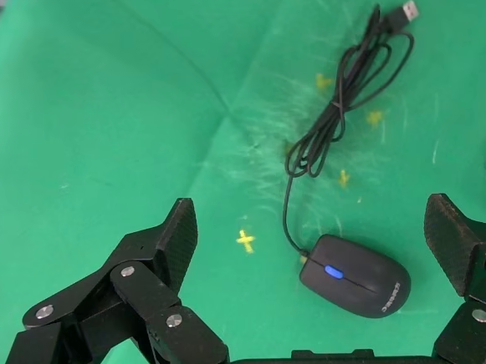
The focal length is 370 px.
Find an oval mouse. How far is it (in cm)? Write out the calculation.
Position in the image: (355, 276)
Opposite edges: (300, 250), (405, 302)
Span in the image = √((405 - 300)² + (302 - 250)²) = 117 px
Physical span ≈ 10.4 cm
Distance = focal length × physical span / span in the image = 370 × 10.4 / 117 = 32.9 cm
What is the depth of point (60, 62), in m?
0.242
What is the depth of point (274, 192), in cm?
30.2
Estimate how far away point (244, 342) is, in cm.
33.1
